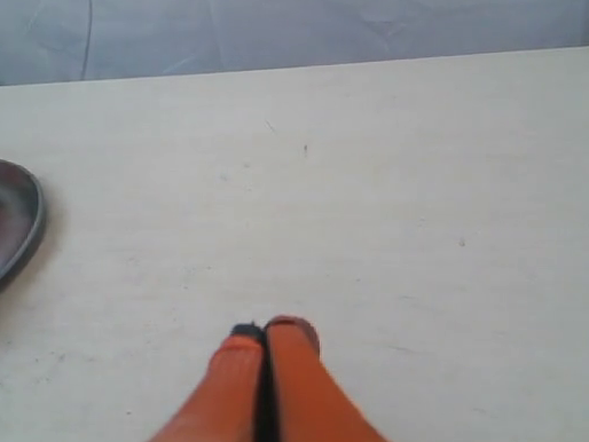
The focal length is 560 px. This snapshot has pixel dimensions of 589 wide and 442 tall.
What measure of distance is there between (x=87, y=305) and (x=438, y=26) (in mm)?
568

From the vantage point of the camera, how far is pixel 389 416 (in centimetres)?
31.3

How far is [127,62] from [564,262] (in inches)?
27.50

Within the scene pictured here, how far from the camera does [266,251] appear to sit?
1.405ft

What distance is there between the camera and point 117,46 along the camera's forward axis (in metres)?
0.844

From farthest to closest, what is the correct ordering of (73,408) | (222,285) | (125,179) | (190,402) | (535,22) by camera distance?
(535,22) → (125,179) → (222,285) → (73,408) → (190,402)

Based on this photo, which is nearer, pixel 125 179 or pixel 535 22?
pixel 125 179

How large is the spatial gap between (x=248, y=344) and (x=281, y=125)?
0.487 metres

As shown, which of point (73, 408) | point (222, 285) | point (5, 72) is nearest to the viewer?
point (73, 408)

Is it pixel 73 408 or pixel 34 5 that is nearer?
pixel 73 408

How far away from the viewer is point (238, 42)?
31.72 inches

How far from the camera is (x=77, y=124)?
0.630 metres

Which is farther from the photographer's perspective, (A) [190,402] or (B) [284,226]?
(B) [284,226]

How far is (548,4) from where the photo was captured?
702 mm

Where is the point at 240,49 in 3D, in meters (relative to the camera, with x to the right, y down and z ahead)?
(-0.079, -0.248, 0.813)

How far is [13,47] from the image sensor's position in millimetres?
877

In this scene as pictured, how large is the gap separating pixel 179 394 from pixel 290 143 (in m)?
0.283

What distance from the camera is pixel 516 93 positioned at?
57.2cm

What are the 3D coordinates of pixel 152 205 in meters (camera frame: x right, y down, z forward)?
(-0.124, -0.014, 0.491)

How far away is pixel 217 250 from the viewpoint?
0.436 metres

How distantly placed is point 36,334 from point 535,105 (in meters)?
0.476

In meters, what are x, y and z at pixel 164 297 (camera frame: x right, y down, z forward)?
(-0.093, 0.055, 0.402)

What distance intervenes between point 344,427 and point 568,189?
423 mm
